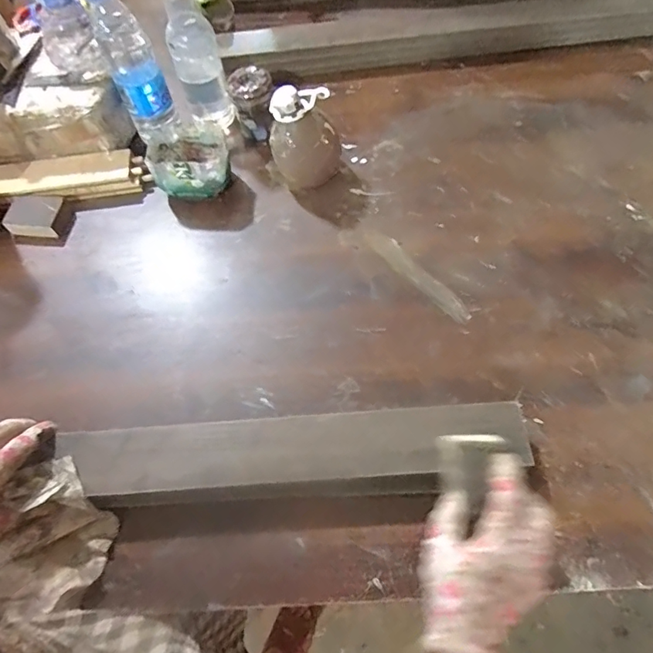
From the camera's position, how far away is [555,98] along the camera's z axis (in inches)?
27.03

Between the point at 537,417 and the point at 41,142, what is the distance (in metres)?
0.72

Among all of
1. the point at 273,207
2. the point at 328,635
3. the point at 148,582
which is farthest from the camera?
the point at 328,635

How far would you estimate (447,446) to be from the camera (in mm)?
406

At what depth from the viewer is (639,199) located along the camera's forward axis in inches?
23.51

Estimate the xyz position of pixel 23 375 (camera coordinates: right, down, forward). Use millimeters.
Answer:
(-350, 57, 528)

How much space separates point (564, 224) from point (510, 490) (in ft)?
1.25

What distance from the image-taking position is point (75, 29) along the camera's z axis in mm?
606

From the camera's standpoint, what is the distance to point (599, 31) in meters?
0.73

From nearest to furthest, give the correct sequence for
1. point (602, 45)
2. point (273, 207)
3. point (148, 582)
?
point (148, 582) → point (273, 207) → point (602, 45)

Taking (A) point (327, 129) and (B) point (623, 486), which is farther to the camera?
(A) point (327, 129)

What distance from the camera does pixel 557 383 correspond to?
498mm

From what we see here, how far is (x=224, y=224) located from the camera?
24.39 inches

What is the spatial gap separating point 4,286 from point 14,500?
304 mm

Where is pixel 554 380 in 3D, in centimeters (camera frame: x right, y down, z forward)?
(24.8, 5.9, 49.9)

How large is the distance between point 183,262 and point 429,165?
36.1 centimetres

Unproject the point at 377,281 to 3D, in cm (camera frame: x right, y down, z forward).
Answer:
(6.2, -5.5, 55.6)

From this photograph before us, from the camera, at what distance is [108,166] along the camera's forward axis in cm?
63.7

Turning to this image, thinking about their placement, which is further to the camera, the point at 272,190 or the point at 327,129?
the point at 272,190

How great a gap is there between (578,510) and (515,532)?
142 millimetres

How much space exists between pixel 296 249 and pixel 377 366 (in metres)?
0.19

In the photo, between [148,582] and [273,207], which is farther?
[273,207]

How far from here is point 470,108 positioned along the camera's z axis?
2.200 feet
